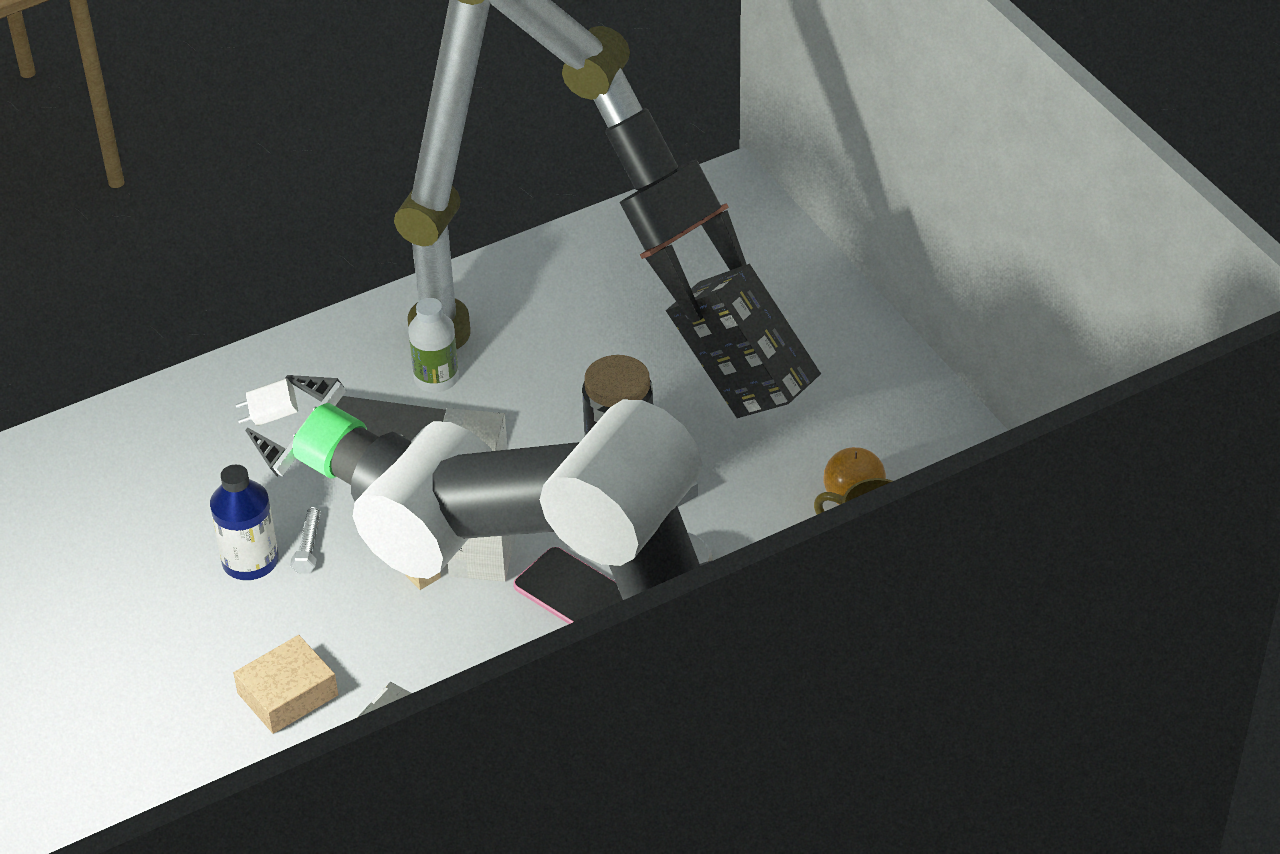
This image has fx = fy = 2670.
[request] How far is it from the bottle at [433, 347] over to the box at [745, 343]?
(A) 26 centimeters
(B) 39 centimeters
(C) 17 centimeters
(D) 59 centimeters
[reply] B
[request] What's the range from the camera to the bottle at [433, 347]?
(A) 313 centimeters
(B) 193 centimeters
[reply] A
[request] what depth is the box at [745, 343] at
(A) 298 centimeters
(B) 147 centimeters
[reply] A
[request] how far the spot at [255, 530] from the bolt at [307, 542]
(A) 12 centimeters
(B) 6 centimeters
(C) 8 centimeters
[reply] C
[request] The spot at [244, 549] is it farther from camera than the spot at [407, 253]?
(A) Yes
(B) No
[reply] B
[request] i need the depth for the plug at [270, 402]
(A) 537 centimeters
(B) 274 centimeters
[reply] B
